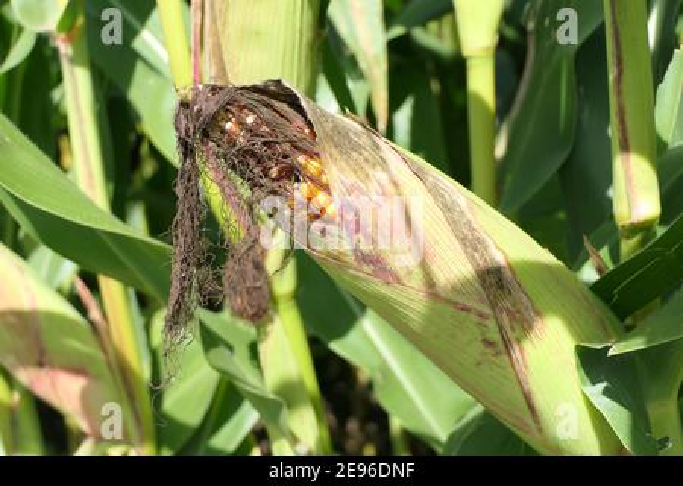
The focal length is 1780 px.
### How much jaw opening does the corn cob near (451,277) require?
About 5.3 centimeters across.

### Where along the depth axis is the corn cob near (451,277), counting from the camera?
Looks like 61.9 centimeters.

